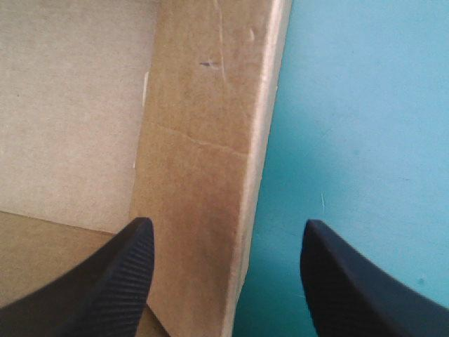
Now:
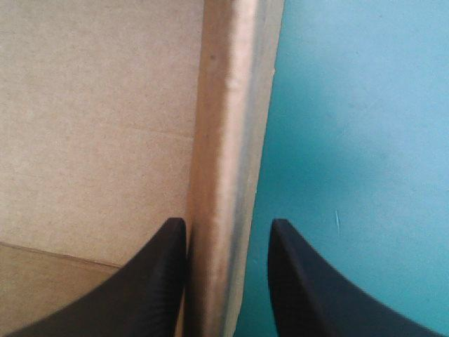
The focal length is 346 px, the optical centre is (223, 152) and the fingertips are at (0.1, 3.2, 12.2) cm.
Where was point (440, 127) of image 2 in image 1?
[397, 130]
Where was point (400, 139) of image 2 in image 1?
[369, 139]
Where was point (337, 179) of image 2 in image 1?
[321, 170]
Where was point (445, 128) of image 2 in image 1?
[401, 131]
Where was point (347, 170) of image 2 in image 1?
[329, 163]
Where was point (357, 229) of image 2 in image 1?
[337, 208]
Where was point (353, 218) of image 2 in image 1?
[335, 200]
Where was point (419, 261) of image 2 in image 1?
[385, 233]
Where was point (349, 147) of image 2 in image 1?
[331, 145]
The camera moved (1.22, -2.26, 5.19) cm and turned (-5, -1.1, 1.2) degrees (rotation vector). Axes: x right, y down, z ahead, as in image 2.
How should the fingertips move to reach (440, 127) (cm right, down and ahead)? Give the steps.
Match in image 1: (397, 130)
Lens distortion: small
Without the rotation = (397, 130) rotated by (5, 1.1, -1.2) degrees = (406, 95)
Shift in x = 406 − 440 = -34 px
Pixels from centre = 406 − 223 = 183 px
Depth = (focal length × move right − pixels from centre × move ahead) ÷ shift = (346 × 1.22 − 183 × 5.19) ÷ (-34) = (422.12 − 949.77) ÷ (-34) = -527.65 ÷ (-34) = 15.5 cm
Right of the camera = (x − centre x) × depth ÷ focal length = (440 − 223) × 15.5 ÷ 346 = 9.7 cm
Down from the camera = (y − centre y) × depth ÷ focal length = (127 − 152) × 15.5 ÷ 346 = -1.1 cm
Offset = (right, down, depth) − fingertips = (9.7, -1.1, 15.5) − (0.1, 3.2, 12.2) = (9.6, -4.3, 3.3) cm
Between the fingers? no
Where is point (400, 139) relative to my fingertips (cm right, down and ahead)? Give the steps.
Match in image 1: (369, 139)
Lens distortion: small
Without the rotation = (369, 139) rotated by (5, 1.1, -1.2) degrees = (377, 105)
Shift in y = 105 − 139 = -34 px
Pixels from centre = 105 − 152 = -47 px
Depth = (focal length × move down − pixels from centre × move ahead) ÷ shift = (346 × (-2.26) − (-47) × 5.19) ÷ (-34) = (-781.96 − (-243.93)) ÷ (-34) = -538.03 ÷ (-34) = 15.8 cm
Right of the camera = (x − centre x) × depth ÷ focal length = (400 − 223) × 15.8 ÷ 346 = 8.1 cm
Down from the camera = (y − centre y) × depth ÷ focal length = (139 − 152) × 15.8 ÷ 346 = -0.6 cm
Offset = (right, down, depth) − fingertips = (8.1, -0.6, 15.8) − (0.1, 3.2, 12.2) = (8.0, -3.8, 3.6) cm
Between the fingers? no
